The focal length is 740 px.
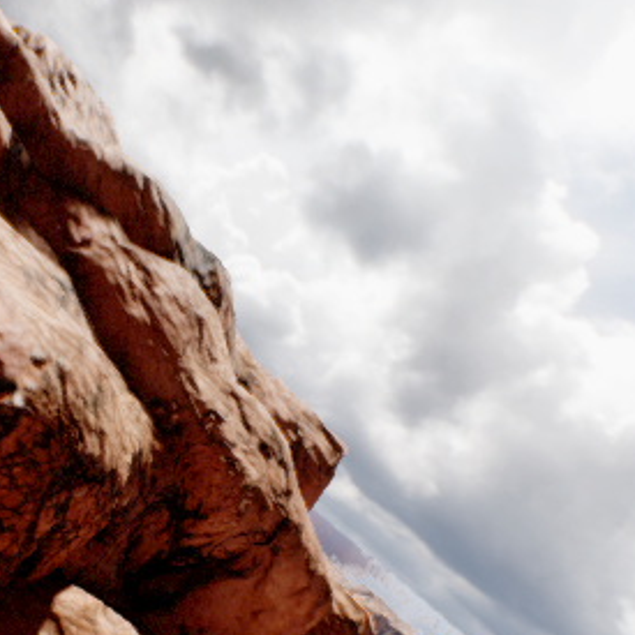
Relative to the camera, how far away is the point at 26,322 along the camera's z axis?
19639 millimetres

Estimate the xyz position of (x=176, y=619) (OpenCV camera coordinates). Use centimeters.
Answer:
(-650, 1419, 3263)

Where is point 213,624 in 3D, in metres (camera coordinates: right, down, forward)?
(-4.86, 14.77, 33.69)

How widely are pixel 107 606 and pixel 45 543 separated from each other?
18.0 ft

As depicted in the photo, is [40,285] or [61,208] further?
[61,208]

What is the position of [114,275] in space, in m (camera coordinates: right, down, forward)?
(-8.40, -1.73, 30.40)

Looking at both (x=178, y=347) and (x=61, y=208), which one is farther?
(x=178, y=347)

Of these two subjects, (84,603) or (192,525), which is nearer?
(84,603)

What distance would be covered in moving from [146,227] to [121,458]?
13846 millimetres

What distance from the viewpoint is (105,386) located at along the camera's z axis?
22.1 metres

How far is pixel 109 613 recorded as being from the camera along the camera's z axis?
74.8ft

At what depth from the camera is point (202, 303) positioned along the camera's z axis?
35227mm

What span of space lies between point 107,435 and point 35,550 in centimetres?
405

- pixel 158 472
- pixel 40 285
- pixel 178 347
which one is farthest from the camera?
pixel 178 347

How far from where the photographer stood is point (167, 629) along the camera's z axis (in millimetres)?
32548

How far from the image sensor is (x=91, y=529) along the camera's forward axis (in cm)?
2190

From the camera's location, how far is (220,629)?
1337 inches

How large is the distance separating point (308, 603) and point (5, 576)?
2193cm

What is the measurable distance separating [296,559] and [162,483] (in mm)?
10274

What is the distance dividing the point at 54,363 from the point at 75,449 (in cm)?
250

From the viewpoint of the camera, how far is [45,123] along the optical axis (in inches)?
1186

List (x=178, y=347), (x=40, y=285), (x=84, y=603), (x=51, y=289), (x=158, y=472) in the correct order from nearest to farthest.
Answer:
(x=84, y=603) < (x=40, y=285) < (x=51, y=289) < (x=158, y=472) < (x=178, y=347)

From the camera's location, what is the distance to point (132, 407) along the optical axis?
91.3ft
